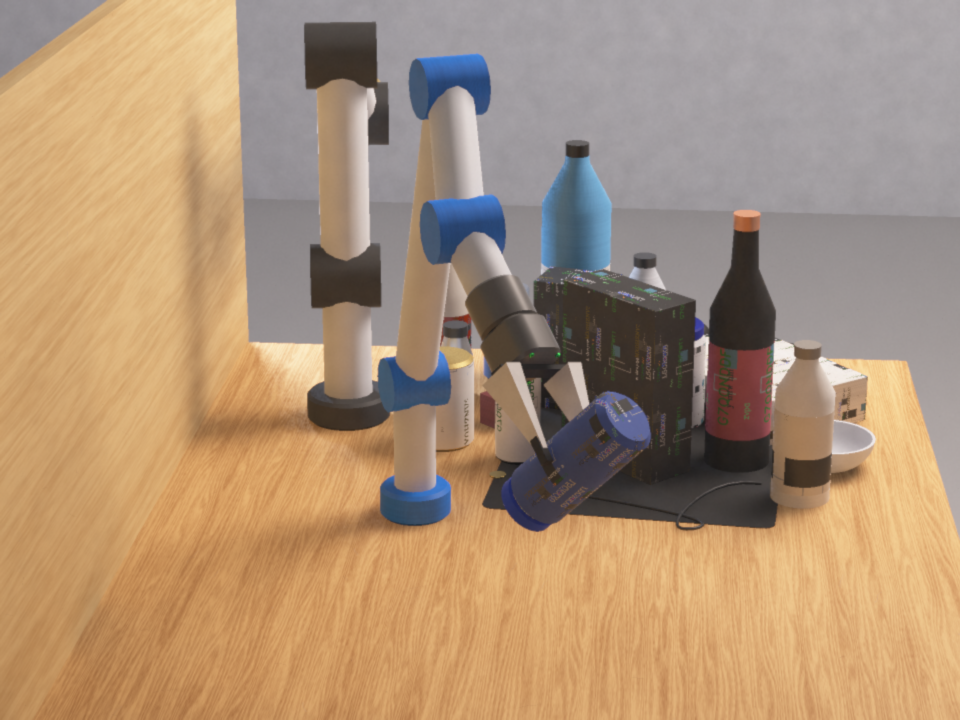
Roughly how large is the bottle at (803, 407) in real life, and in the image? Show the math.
Real size ≈ 18.9 cm
Edges: (799, 507), (807, 340)
Size in pixels = sqrt((807 - 799)^2 + (507 - 340)^2) = 167 px
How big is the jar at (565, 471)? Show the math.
Real size ≈ 15.6 cm
Edges: (513, 518), (638, 407)
Size in pixels = sqrt((638 - 513)^2 + (518 - 407)^2) = 167 px
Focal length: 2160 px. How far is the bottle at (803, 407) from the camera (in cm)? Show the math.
Depth = focal length * real size / size in pixels = 2160 * 18.9 / 167 = 244.5 cm
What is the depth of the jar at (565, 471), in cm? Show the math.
Depth = focal length * real size / size in pixels = 2160 * 15.6 / 167 = 201.8 cm
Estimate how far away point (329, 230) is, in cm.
257.1
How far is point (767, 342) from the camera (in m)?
2.456
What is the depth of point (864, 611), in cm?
216.3
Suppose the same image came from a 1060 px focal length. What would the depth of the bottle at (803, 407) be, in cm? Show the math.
Depth = focal length * real size / size in pixels = 1060 * 18.9 / 167 = 120.0 cm
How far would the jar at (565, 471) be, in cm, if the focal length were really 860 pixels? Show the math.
Depth = focal length * real size / size in pixels = 860 * 15.6 / 167 = 80.3 cm
